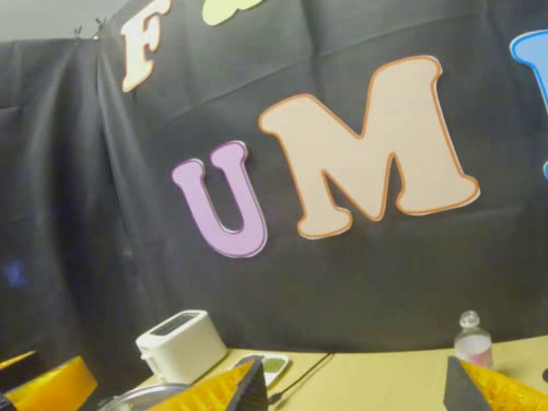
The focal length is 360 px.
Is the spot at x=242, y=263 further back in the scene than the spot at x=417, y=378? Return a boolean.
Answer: True
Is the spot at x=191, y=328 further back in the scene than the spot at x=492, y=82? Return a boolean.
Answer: True
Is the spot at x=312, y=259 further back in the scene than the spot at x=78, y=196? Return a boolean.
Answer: False
